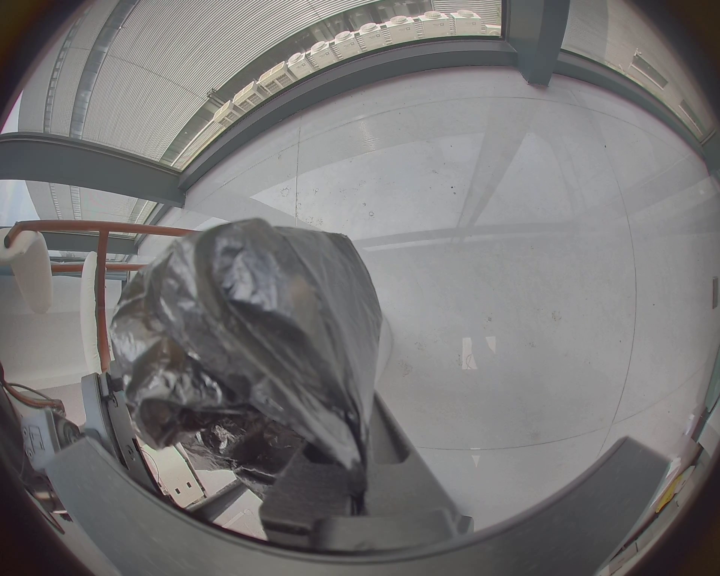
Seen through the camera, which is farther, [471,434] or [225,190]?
[225,190]

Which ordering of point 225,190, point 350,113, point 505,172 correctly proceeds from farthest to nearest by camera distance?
point 225,190 → point 350,113 → point 505,172

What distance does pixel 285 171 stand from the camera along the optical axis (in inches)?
18.44

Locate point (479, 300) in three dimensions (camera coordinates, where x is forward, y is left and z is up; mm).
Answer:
(315, -215, -19)

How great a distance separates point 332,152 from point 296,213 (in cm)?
17.7

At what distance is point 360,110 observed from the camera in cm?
38.7

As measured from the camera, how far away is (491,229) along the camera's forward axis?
302mm

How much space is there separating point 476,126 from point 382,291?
0.413 metres

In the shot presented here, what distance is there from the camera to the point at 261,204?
49.8 centimetres

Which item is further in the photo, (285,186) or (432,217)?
(285,186)

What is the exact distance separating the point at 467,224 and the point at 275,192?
1.575ft

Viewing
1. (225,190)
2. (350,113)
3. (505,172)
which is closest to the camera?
(505,172)

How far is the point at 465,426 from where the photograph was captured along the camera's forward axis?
12.51 inches

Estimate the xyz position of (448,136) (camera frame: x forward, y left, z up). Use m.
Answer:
(0.320, -0.187, 0.319)

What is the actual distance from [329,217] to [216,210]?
50.1 centimetres

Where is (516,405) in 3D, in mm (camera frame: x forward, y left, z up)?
(281, -312, -229)

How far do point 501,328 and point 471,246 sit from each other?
158mm

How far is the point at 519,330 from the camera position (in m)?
0.286

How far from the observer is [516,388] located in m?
0.284

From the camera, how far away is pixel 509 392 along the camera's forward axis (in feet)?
0.948

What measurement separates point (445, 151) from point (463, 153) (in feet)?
0.121

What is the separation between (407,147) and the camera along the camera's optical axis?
35.2cm
